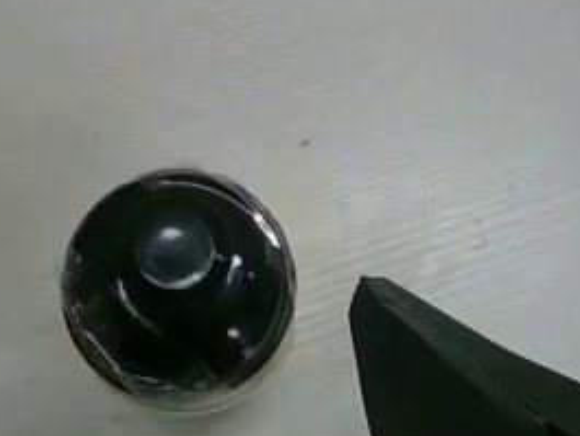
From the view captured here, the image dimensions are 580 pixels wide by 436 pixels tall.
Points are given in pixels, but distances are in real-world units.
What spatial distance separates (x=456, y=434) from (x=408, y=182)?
23.3 cm

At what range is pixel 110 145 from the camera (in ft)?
1.08

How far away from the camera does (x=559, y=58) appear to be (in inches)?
13.79

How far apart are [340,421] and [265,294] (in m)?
0.12

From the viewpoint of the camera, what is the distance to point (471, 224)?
1.090ft

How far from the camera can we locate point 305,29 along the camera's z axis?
0.34 meters

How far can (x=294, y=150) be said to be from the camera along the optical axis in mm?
333

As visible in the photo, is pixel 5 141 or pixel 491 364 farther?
pixel 5 141

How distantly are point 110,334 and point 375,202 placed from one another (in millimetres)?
153

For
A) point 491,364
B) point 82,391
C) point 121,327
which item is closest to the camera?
point 491,364

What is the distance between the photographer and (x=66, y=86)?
33.2 cm

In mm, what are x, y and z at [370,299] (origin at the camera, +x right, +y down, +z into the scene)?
(12, 13, 141)

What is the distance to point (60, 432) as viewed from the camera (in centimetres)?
30.3

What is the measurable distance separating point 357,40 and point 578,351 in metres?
0.14

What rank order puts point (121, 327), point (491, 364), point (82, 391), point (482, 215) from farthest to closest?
1. point (482, 215)
2. point (82, 391)
3. point (121, 327)
4. point (491, 364)

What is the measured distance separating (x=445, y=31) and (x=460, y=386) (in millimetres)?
266

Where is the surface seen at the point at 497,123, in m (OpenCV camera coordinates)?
(0.077, -0.036, 0.342)

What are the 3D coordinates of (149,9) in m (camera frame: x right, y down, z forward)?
(-0.056, -0.084, 0.342)

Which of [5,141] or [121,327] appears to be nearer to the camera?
[121,327]

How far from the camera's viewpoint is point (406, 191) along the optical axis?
33.3cm

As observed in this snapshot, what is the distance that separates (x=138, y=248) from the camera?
201 millimetres

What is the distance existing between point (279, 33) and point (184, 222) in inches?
6.27

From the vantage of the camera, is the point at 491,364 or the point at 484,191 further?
the point at 484,191
